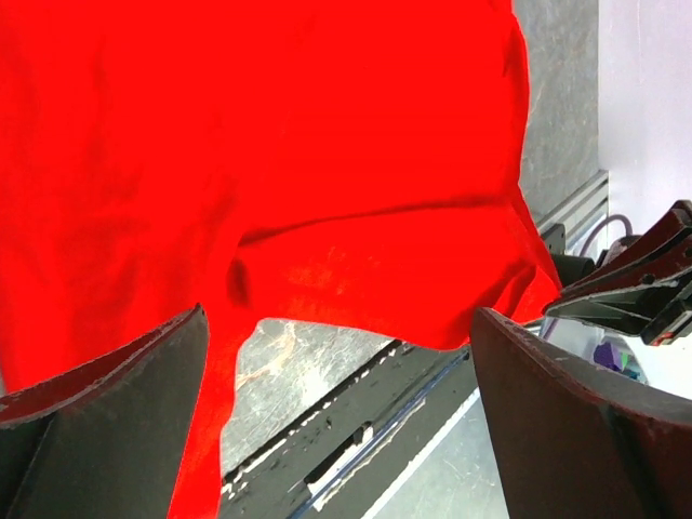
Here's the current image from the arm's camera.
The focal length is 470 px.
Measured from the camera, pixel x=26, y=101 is 17.8 cm away.
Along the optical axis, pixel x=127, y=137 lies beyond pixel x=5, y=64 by 3.3 cm.
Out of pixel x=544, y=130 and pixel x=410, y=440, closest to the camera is pixel x=410, y=440.
